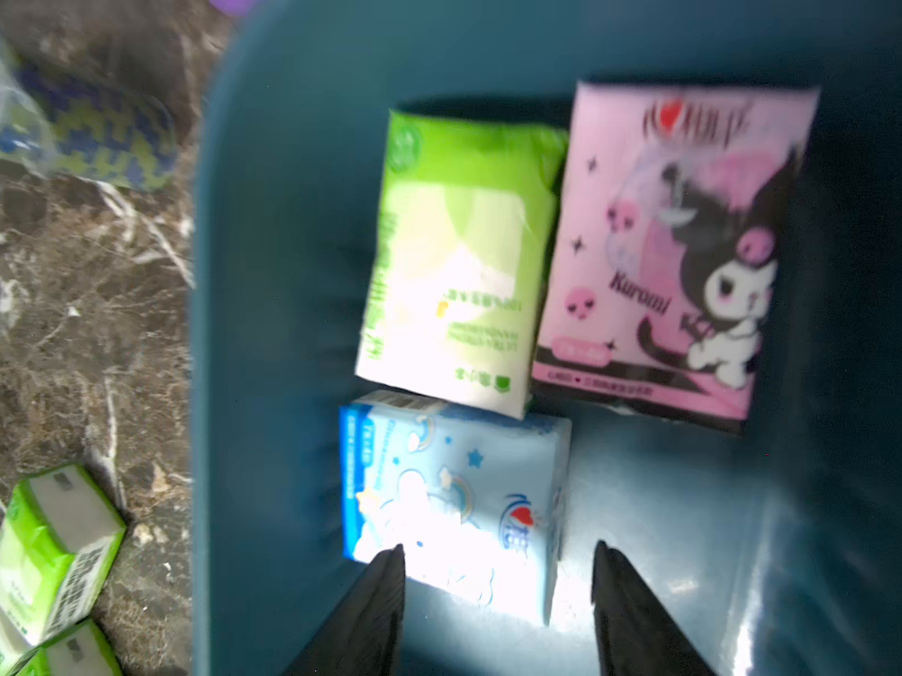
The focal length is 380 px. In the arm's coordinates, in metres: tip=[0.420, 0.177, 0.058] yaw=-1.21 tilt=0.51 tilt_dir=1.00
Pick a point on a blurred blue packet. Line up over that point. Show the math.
Blurred blue packet: pixel (456, 487)
Where the gripper would land: (511, 534)
Offset right in the picture ≈ -0.016 m
Offset up in the picture ≈ 0.010 m
Picture right, in the arm's axes = (cos(yaw), sin(yaw)) = (cos(-1.21), sin(-1.21)) = (0.353, -0.936)
Picture up, in the arm's axes = (-sin(yaw), cos(yaw)) = (0.936, 0.353)
Move = offset right × picture right + offset up × picture up = -0.016 × (0.353, -0.936) + 0.010 × (0.936, 0.353) = (0.004, 0.019) m
Goal = tip + move = (0.420, 0.177) + (0.004, 0.019) = (0.424, 0.196) m
Length of the move = √(0.004² + 0.019²) = 0.019 m
Lined up already (within 0.02 m)? 0.019 < 0.02, so yes
